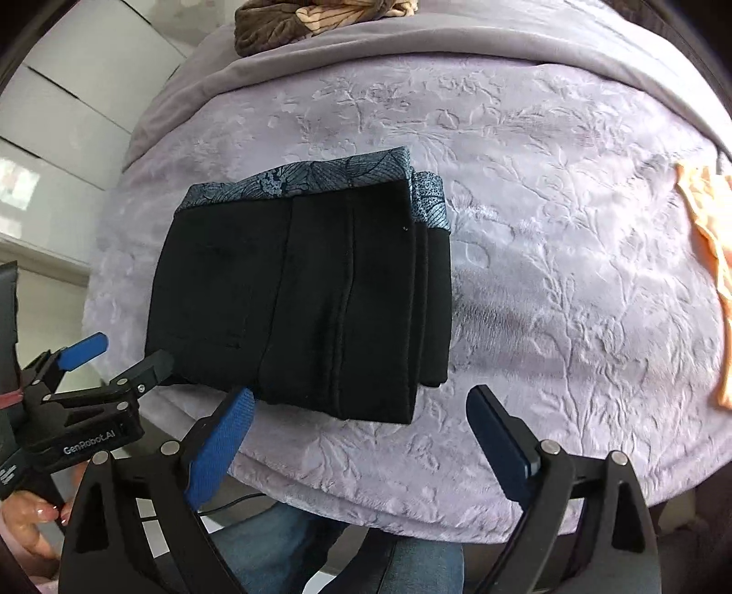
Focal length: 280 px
The estimated depth of the surface at x=485, y=346 from the camera is 0.191 metres.
From the look of it, the surface at x=382, y=247 is 0.173 metres from the camera.
distance from the surface at x=382, y=247 to the surface at x=316, y=370 is roughly 0.086 metres
The z-distance from the camera to the surface at x=499, y=335 is 0.188 metres.
The distance from the camera to the surface at x=435, y=436 is 0.183 metres.
